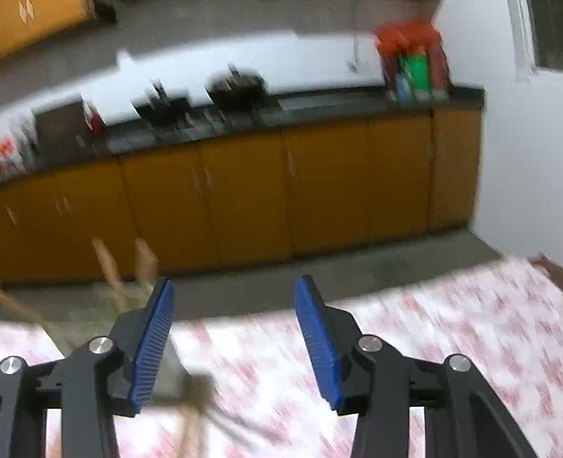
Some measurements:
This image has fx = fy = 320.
Measured from the camera, is the spot at (9, 207) farther than the spot at (286, 21)?
no

Measured from the camera, is the spot at (185, 72) farther than the spot at (175, 103)?
yes

Along the viewing direction, how far away is the spot at (430, 148)? A rough figure will do. Tell me briefly.
Roughly 1.5 meters.

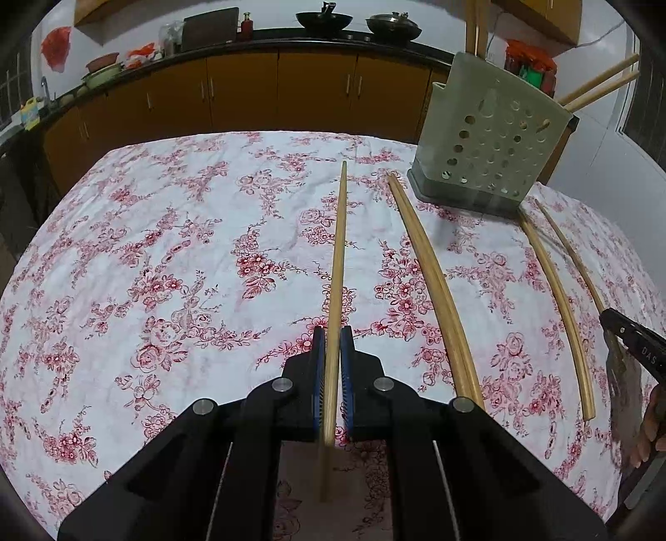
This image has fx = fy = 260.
Measured from the camera, is the spot at (246, 110) farther than the spot at (417, 442)?
yes

Measured from the camera, is the spot at (456, 298) farther than the spot at (201, 169)?
no

Along the viewing direction, how far away is the spot at (162, 369)? A rough figure will do. Tell me briefly.
Roughly 0.1 meters.

